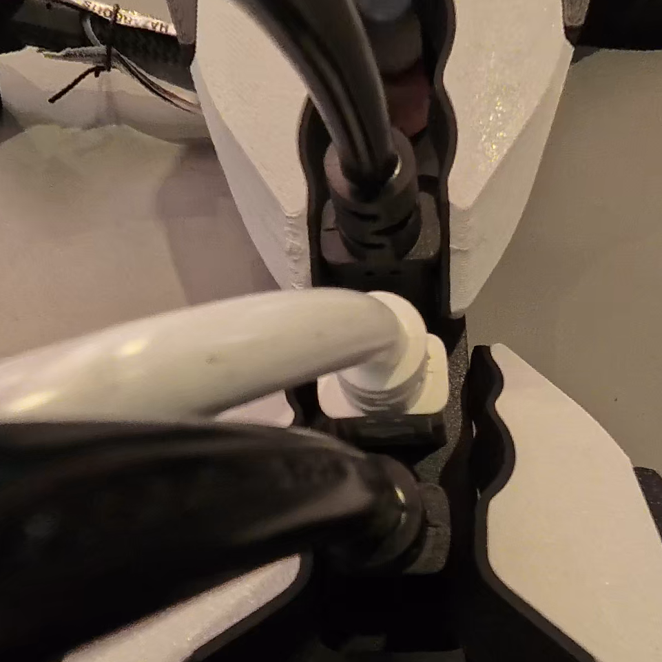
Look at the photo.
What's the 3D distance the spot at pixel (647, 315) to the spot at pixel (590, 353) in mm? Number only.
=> 31
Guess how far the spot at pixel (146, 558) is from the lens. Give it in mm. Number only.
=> 42
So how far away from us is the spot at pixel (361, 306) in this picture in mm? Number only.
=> 67
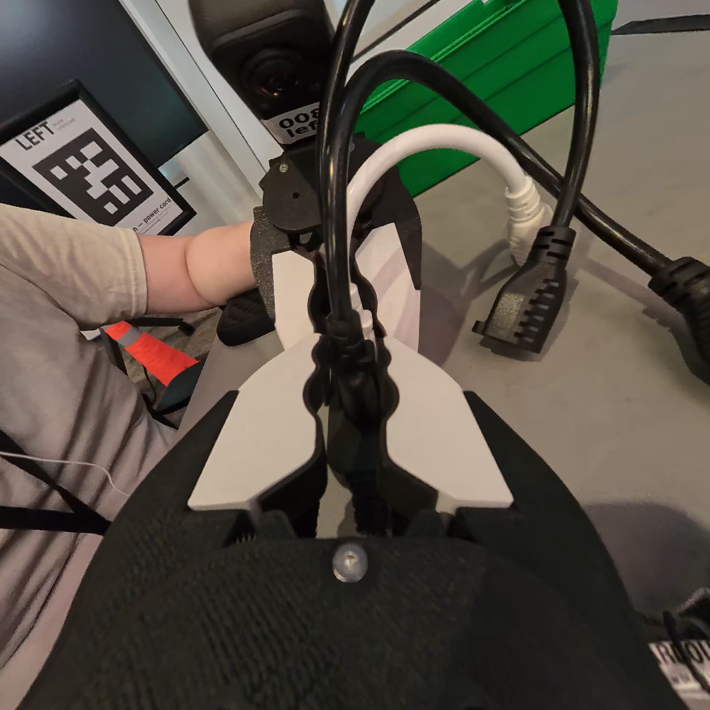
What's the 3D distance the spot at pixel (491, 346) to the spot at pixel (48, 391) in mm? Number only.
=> 393
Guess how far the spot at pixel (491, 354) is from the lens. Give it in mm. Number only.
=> 177
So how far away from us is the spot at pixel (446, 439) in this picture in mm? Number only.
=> 78
